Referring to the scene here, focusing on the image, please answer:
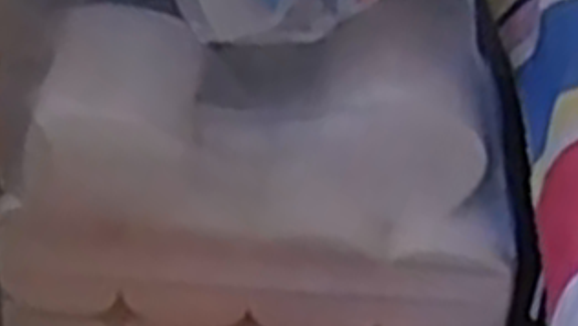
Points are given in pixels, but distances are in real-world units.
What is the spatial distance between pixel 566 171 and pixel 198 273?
284 millimetres

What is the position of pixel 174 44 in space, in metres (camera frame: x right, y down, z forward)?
(-0.081, -0.083, 1.006)

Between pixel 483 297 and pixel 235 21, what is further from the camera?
pixel 483 297

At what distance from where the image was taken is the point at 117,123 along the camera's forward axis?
91.3 cm

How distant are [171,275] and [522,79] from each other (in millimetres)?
279

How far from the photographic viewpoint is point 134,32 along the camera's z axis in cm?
99.4

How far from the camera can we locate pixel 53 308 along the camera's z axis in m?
1.040

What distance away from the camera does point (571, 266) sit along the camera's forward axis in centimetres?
84.1

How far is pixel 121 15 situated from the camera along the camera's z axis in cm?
100.5

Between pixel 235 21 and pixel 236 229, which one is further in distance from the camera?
pixel 236 229

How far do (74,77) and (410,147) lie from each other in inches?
8.77

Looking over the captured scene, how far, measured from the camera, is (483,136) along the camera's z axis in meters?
0.952

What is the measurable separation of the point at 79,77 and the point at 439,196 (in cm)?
25.0

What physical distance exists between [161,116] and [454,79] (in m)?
0.202

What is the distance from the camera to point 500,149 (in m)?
0.957

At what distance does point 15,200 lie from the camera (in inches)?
38.45

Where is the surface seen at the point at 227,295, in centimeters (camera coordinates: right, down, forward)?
(-4.4, 9.4, 102.0)

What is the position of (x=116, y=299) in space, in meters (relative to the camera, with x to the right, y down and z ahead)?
(-0.124, 0.097, 1.024)

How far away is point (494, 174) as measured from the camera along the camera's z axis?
0.957 metres

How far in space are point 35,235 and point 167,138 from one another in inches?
5.56
